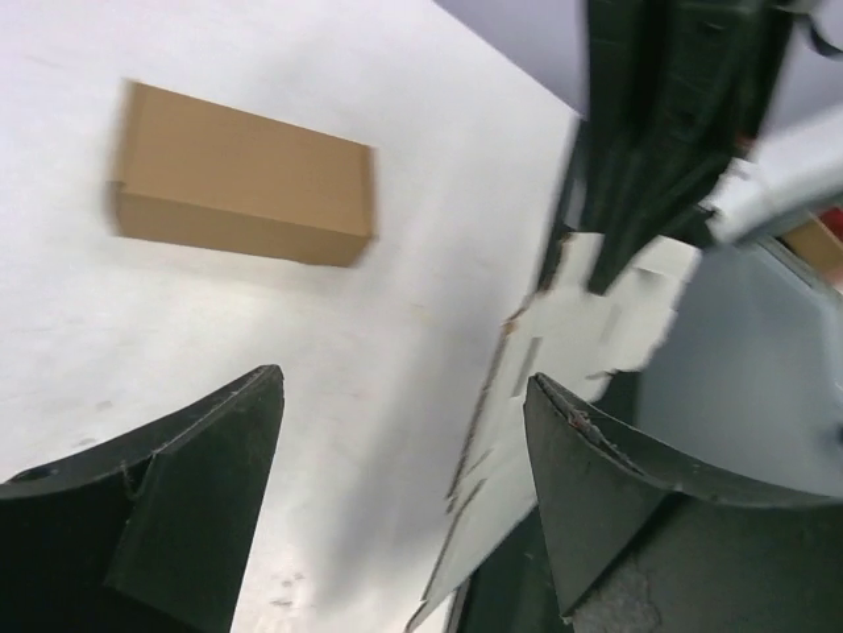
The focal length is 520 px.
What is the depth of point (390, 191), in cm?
49.4
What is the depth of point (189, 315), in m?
0.365
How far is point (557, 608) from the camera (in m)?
0.412
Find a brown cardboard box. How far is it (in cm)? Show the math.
Location: (212, 177)
Opposite edges: (117, 157), (372, 197)
Size in the image = √((372 − 117)² + (197 − 157)²) = 258 px
Actual size ≈ 17.8 cm
Depth = focal length × actual size / size in the image = 520 × 17.8 / 258 = 35.9 cm
